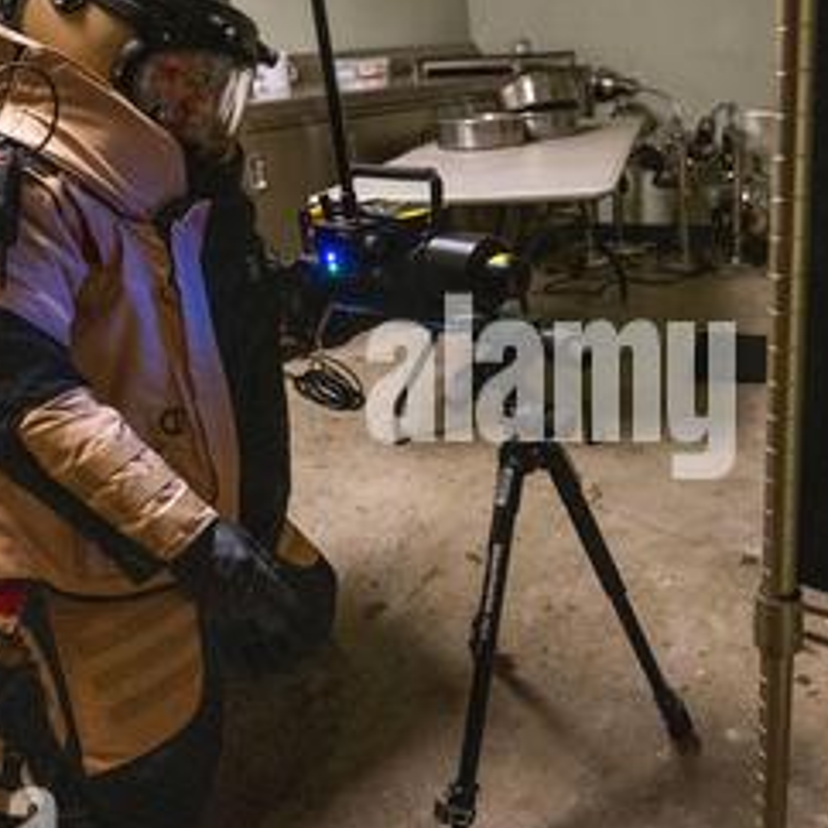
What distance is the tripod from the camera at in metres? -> 1.51 meters
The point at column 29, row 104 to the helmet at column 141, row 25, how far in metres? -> 0.19 meters
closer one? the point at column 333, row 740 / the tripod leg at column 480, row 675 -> the tripod leg at column 480, row 675
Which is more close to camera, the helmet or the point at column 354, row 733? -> the helmet
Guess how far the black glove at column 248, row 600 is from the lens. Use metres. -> 1.34 meters
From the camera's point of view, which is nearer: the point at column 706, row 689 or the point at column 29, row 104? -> the point at column 29, row 104
